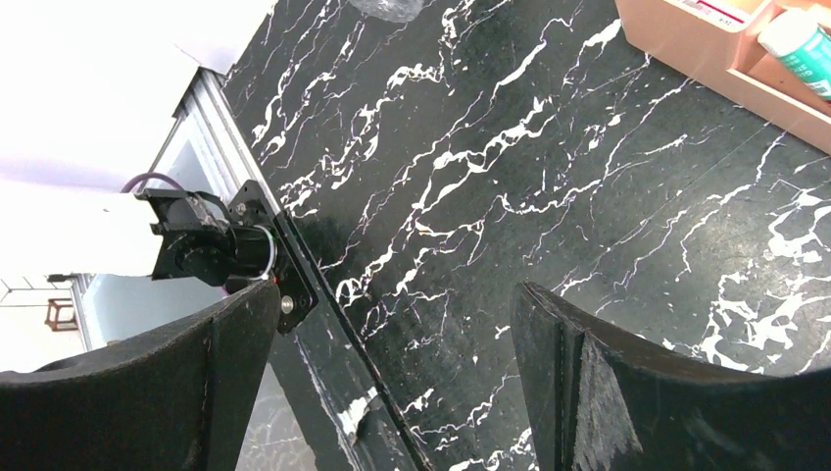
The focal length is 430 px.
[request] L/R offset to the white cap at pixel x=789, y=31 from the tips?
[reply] right by 0.195 m
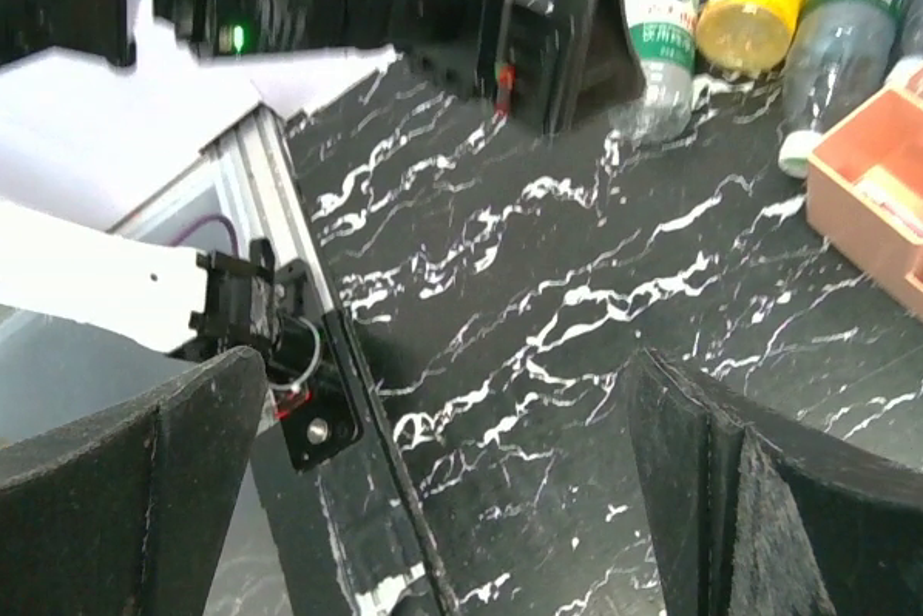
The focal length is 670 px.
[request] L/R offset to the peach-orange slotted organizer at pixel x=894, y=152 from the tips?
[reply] right by 0.283 m
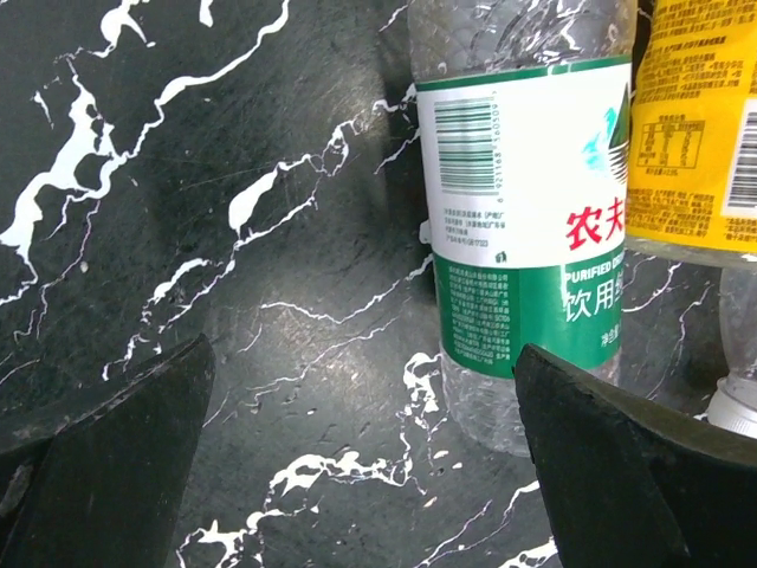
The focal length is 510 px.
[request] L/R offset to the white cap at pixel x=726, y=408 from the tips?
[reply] right by 0.161 m
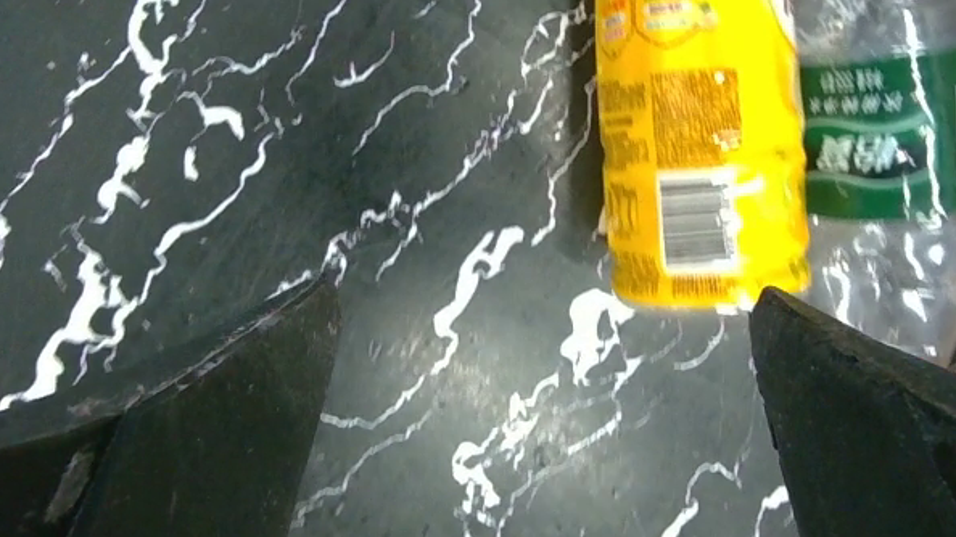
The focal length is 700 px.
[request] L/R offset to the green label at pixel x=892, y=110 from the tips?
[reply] right by 0.110 m
